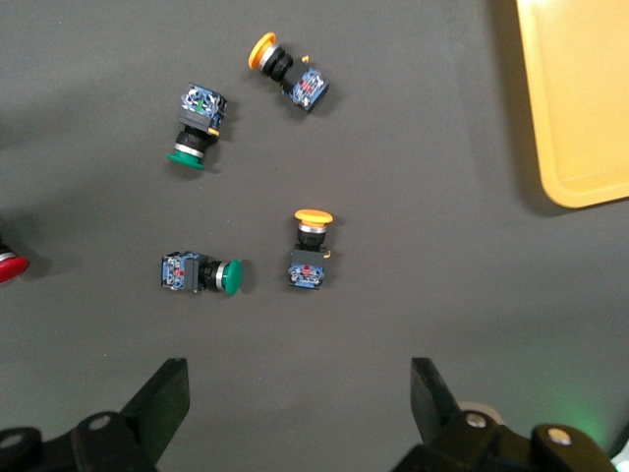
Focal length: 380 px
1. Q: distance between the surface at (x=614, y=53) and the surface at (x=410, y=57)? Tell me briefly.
About 0.200 m apart.
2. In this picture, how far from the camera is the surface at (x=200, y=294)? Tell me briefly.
Approximately 0.431 m.
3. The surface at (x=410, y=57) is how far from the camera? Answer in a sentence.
I'd estimate 0.381 m.
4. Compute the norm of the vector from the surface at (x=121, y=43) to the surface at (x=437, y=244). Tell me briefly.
~0.392 m
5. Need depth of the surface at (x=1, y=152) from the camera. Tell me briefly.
Depth: 0.409 m.
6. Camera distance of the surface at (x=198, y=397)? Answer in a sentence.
I'd say 0.452 m.
